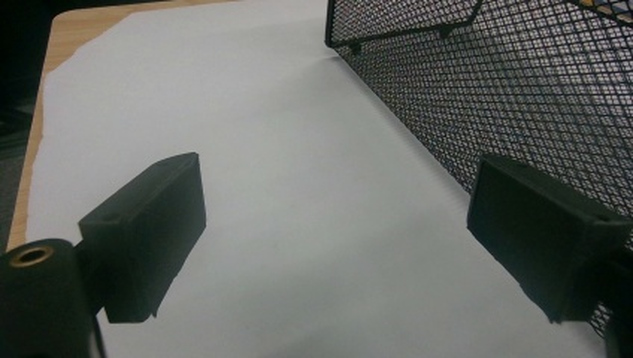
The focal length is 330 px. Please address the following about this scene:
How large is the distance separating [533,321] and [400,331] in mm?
64

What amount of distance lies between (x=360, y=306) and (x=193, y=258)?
0.09 metres

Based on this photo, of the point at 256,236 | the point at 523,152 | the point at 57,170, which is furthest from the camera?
the point at 523,152

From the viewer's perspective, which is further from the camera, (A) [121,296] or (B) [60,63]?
(B) [60,63]

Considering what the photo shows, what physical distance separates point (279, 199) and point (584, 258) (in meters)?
0.15

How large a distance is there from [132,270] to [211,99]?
208mm

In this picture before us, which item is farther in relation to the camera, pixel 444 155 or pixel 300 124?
pixel 300 124

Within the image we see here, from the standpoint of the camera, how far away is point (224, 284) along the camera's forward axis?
0.507ft

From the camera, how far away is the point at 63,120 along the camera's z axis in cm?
22.8

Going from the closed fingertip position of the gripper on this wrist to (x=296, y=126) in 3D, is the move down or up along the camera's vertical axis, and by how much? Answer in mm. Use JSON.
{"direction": "up", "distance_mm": 34}

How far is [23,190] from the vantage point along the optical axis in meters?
0.19

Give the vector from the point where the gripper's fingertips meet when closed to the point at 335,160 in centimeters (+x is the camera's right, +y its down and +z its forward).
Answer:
(0.8, -0.8, 10.9)

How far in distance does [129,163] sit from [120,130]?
0.119 feet

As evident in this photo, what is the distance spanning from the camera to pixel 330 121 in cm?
24.5

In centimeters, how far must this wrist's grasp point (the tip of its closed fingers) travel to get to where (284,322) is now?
8.0

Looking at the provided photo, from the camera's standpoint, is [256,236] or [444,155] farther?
[444,155]

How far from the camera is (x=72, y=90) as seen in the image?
0.831ft

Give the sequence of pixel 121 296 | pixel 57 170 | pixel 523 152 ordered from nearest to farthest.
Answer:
pixel 121 296, pixel 57 170, pixel 523 152

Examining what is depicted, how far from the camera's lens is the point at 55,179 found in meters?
0.19

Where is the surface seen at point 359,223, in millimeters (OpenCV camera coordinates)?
(24, 25, 183)

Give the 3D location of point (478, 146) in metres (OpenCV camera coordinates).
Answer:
(0.114, -0.023, 0.228)

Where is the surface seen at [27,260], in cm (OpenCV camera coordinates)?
(-5.8, 1.6, 6.4)

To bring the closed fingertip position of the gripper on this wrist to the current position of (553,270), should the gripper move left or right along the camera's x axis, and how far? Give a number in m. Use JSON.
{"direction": "right", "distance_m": 0.049}

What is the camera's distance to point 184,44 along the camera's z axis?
1.032ft

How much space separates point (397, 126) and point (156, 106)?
0.604 ft

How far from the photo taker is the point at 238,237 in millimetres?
172

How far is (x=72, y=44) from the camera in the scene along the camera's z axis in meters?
0.32
